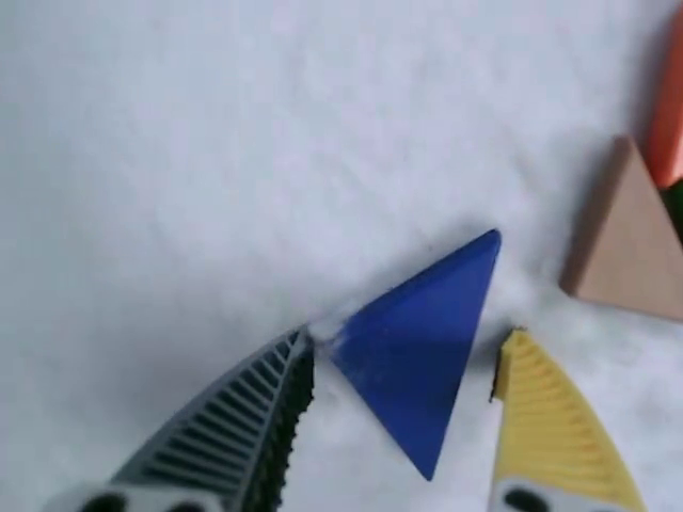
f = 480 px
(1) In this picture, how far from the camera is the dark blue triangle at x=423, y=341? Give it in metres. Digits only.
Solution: 0.121
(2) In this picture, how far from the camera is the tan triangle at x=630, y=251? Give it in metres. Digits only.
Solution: 0.112
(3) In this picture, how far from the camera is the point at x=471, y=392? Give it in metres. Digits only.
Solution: 0.136
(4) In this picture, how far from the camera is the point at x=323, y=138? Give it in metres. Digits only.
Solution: 0.107
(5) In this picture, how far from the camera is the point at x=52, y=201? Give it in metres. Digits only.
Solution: 0.113
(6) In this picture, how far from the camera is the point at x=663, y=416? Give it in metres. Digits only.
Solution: 0.135
